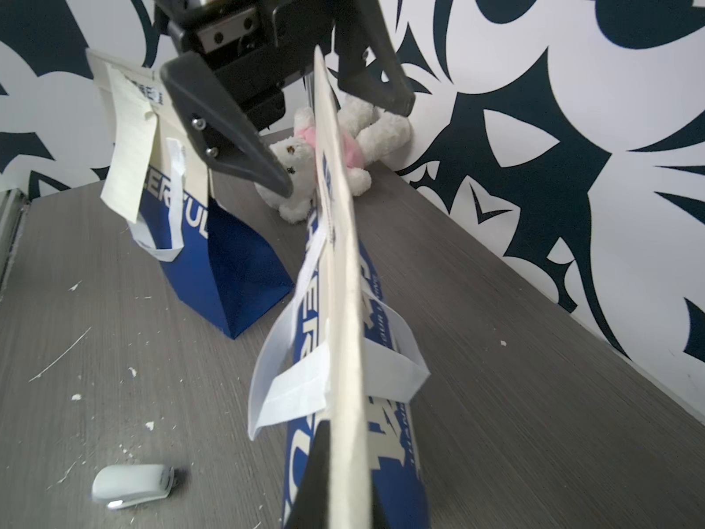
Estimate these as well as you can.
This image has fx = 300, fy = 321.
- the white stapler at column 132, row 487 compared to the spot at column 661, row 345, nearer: the white stapler at column 132, row 487
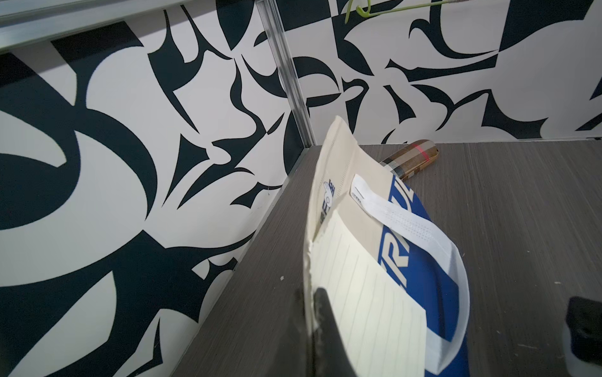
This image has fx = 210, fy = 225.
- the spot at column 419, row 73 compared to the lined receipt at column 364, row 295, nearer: the lined receipt at column 364, row 295
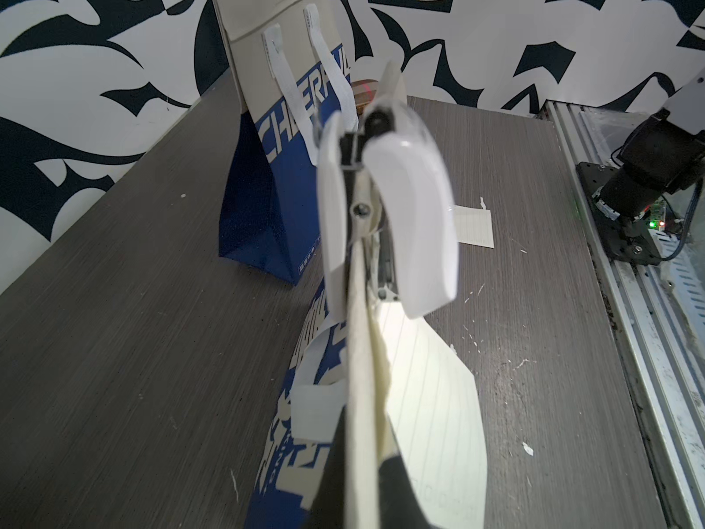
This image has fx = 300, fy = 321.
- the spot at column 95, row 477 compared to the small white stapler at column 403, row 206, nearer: the small white stapler at column 403, row 206
